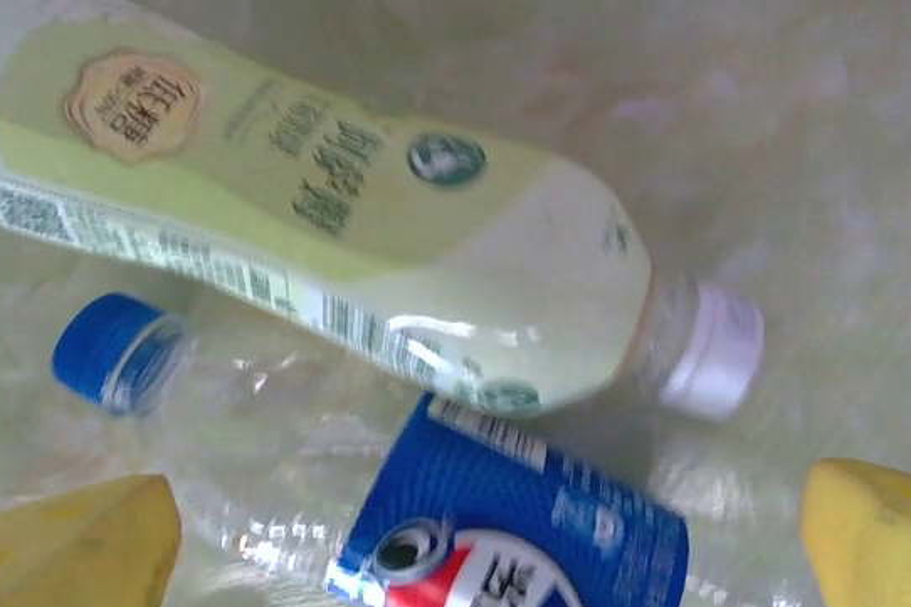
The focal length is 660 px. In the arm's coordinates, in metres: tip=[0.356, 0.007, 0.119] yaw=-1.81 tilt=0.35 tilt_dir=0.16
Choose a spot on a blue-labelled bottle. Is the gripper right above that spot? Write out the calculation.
Blue-labelled bottle: pixel (513, 547)
Going straight down, the gripper lands at: (516, 391)
Gap right in the image ≈ -0.002 m
Gap up in the image ≈ -0.041 m
Image right, in the arm's axes = (cos(yaw), sin(yaw)) = (cos(-1.81), sin(-1.81)) = (-0.237, -0.972)
Image up, in the arm's axes = (-sin(yaw), cos(yaw)) = (0.972, -0.237)
Move = gap right × image right + gap up × image up = -0.002 × (-0.237, -0.972) + (-0.041) × (0.972, -0.237) = (-0.039, 0.012) m
Target = tip + move = (0.356, 0.007) + (-0.039, 0.012) = (0.317, 0.019) m
Distance to move = √((-0.039)² + 0.012²) = 0.041 m
Lined up (within 0.02 m)? 0.041 ≥ 0.02, so no
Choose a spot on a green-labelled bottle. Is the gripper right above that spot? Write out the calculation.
Green-labelled bottle: pixel (305, 211)
Going straight down, the gripper lands at: (516, 391)
Gap right in the image ≈ -0.043 m
Gap up in the image ≈ 0.040 m
Image right, in the arm's axes = (cos(yaw), sin(yaw)) = (cos(-1.81), sin(-1.81)) = (-0.237, -0.972)
Image up, in the arm's axes = (-sin(yaw), cos(yaw)) = (0.972, -0.237)
Move = gap right × image right + gap up × image up = -0.043 × (-0.237, -0.972) + 0.040 × (0.972, -0.237) = (0.049, 0.032) m
Target = tip + move = (0.356, 0.007) + (0.049, 0.032) = (0.405, 0.039) m
Distance to move = √(0.049² + 0.032²) = 0.059 m
Lined up (within 0.02 m)? 0.059 ≥ 0.02, so no
